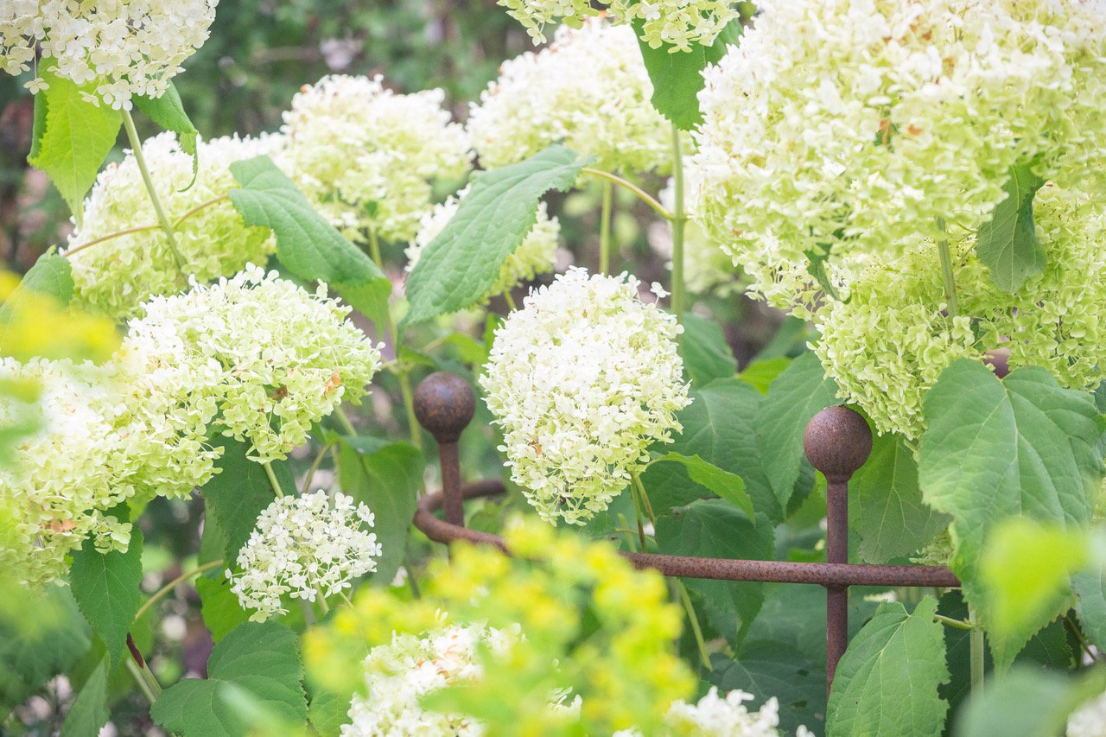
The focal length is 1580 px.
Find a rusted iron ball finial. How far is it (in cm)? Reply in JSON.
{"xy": [837, 442], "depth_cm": 85.6}
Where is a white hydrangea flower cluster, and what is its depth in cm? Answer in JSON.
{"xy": [584, 390], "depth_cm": 89.6}
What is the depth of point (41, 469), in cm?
88.5
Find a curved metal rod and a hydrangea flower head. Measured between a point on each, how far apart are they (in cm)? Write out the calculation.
Curved metal rod: at (702, 564), depth ~ 89.0 cm
Hydrangea flower head: at (257, 355), depth ~ 95.9 cm
Offset across the image ~ 28.9 cm
Depth offset = 95.9 - 89.0 = 6.9 cm
Total distance = sqrt(offset across the image**2 + depth offset**2) = sqrt(28.9**2 + 6.9**2) = 29.7 cm
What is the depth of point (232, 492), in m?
1.010
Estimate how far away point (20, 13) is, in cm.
92.2
